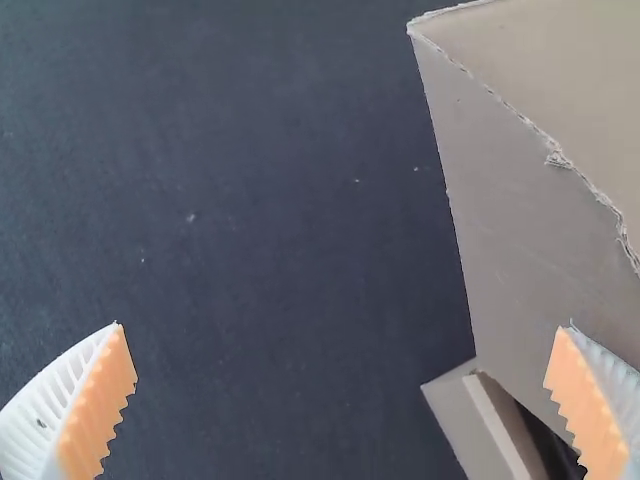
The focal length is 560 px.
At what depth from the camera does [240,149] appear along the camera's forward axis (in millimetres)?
314

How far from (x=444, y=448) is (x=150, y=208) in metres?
0.210

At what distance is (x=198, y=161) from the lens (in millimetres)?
310

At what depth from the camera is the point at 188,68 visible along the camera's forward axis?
0.330 meters

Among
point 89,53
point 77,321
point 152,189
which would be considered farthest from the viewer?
point 89,53

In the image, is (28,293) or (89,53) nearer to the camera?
(28,293)

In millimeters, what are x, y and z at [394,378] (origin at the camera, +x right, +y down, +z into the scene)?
(26, 67, 280)

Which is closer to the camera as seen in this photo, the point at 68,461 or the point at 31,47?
the point at 68,461

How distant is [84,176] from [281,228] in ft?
0.427

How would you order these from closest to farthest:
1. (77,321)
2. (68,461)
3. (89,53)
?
1. (68,461)
2. (77,321)
3. (89,53)

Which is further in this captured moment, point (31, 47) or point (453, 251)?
point (31, 47)

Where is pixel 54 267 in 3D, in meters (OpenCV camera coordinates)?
(-0.172, 0.010, 0.284)

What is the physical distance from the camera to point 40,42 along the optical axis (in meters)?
0.334

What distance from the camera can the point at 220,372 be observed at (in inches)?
10.83

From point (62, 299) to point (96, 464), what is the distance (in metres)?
0.215

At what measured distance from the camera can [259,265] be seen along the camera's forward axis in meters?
0.294

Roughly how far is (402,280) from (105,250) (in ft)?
0.554

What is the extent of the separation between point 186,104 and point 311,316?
15.3 centimetres

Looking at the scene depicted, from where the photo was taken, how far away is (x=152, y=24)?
0.341 m

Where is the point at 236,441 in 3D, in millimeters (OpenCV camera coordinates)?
(-56, 99, 265)

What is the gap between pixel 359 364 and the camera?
0.281m

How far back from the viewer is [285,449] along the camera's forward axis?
265 mm

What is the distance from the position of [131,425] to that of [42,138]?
0.196 meters
